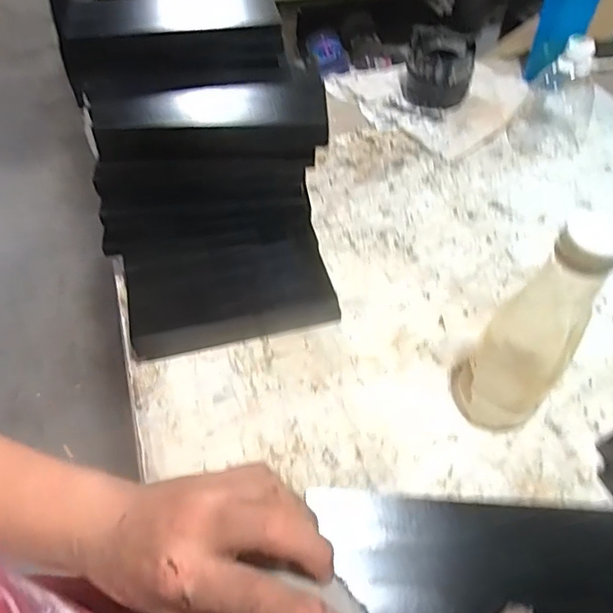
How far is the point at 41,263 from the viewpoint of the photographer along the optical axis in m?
2.09

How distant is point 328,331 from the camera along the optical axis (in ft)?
1.86

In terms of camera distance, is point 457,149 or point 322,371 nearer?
point 322,371

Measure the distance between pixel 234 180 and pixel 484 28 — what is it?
1798mm

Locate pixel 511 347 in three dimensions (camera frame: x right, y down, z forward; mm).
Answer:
(178, 36, 450)

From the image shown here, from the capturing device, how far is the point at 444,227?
67.8 cm

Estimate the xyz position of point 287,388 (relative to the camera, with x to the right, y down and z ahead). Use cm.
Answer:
(-1.9, 8.3, 52.4)

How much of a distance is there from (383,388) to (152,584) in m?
0.32

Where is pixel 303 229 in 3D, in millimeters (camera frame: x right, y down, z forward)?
(-3, -85, 571)

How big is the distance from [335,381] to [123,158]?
0.30 m

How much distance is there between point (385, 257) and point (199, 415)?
0.978 feet

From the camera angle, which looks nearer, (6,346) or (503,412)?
(503,412)

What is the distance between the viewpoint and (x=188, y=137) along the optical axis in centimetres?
47.1

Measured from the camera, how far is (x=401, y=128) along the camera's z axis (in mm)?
825

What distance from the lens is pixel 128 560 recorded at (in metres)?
0.26

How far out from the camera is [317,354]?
54.7 centimetres

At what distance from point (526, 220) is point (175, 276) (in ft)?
1.52

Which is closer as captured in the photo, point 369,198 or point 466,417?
point 466,417

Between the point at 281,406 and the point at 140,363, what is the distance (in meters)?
0.15

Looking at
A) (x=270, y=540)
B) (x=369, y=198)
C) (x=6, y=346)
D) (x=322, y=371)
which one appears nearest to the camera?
(x=270, y=540)

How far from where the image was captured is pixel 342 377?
0.53 m

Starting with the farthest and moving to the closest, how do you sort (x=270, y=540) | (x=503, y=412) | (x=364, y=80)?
(x=364, y=80), (x=503, y=412), (x=270, y=540)

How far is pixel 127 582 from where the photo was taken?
0.25 m
